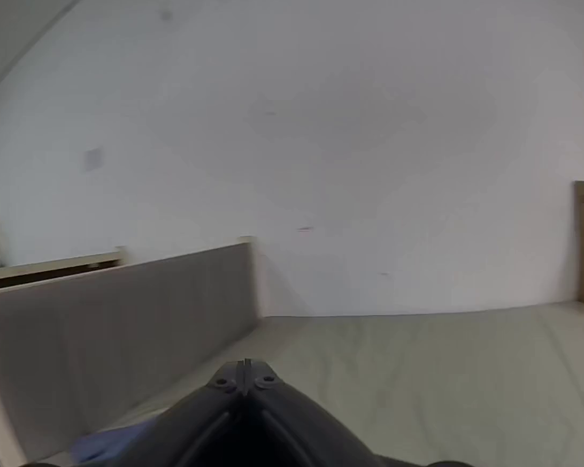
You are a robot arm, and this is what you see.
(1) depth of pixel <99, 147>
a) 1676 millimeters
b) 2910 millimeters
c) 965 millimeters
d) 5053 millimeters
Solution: a) 1676 millimeters
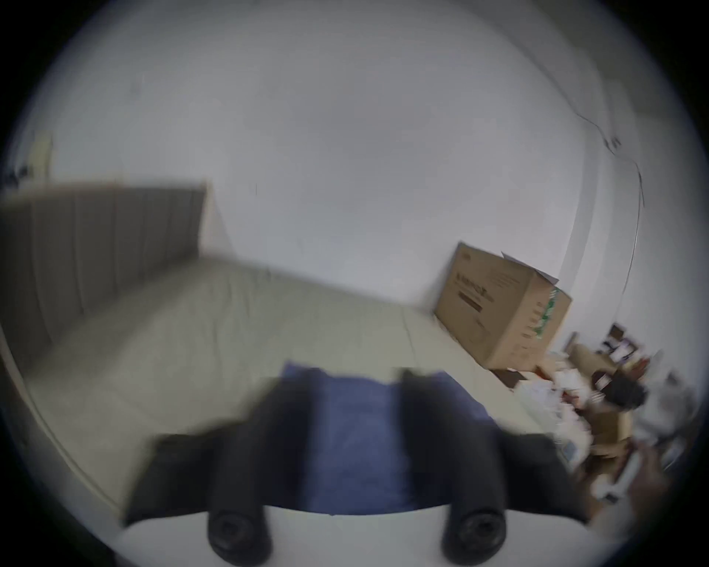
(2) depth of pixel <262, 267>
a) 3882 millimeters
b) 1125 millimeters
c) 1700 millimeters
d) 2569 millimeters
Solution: b) 1125 millimeters
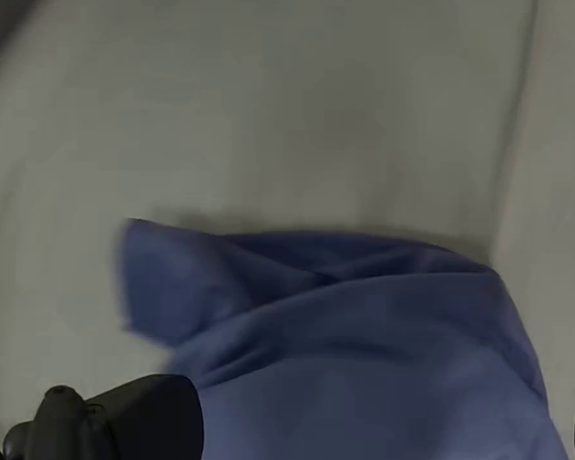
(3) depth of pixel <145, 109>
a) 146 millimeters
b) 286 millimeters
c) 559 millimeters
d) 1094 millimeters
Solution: b) 286 millimeters
